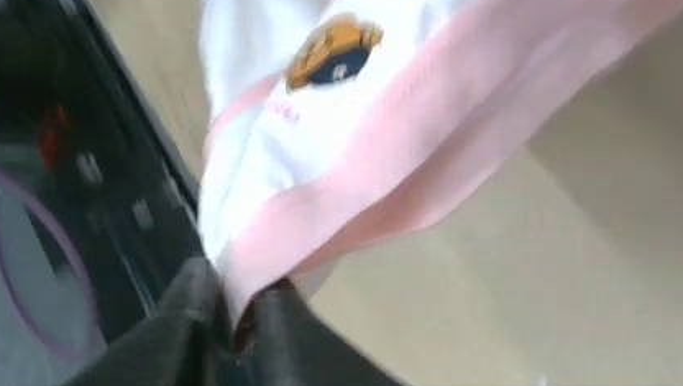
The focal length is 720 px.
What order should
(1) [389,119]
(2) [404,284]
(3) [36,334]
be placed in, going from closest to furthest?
(1) [389,119]
(2) [404,284]
(3) [36,334]

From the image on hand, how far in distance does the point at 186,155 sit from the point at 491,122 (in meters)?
0.297

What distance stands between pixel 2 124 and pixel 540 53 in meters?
0.468

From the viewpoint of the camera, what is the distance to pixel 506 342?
0.322 metres

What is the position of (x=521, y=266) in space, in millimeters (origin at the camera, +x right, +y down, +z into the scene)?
(75, 32, 319)

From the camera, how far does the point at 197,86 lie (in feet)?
1.382

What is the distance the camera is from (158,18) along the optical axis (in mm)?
440

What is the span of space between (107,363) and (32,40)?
0.416 m

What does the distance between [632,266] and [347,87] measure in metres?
0.192

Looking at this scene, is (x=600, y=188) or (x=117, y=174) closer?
(x=600, y=188)

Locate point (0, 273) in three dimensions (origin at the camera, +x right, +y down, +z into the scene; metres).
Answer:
(-0.261, 0.062, 0.515)

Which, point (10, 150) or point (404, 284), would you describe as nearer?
point (404, 284)

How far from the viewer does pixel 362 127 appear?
5.57 inches

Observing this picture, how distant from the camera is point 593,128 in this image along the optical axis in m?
0.304

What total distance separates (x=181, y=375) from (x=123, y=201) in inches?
14.86

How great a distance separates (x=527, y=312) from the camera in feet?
1.040

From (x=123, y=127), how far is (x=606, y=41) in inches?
13.41

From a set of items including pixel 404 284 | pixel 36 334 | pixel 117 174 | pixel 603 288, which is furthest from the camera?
pixel 36 334

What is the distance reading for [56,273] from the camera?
0.479 m

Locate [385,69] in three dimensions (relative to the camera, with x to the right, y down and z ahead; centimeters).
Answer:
(0.8, -2.5, 14.8)

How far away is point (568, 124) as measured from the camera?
31.0 cm

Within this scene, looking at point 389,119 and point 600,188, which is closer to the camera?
point 389,119

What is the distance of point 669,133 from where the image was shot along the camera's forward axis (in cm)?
29.0
